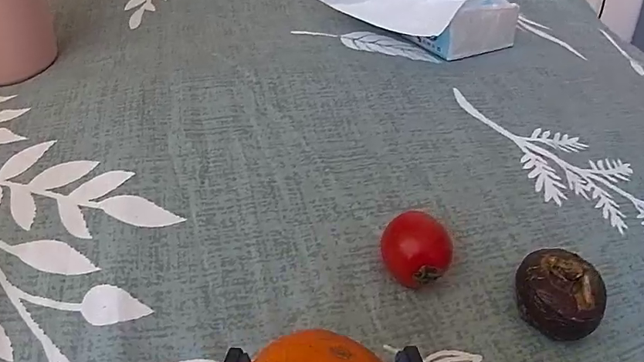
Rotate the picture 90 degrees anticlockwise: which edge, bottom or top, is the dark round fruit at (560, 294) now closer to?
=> top
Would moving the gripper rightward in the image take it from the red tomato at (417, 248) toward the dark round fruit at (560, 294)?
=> yes
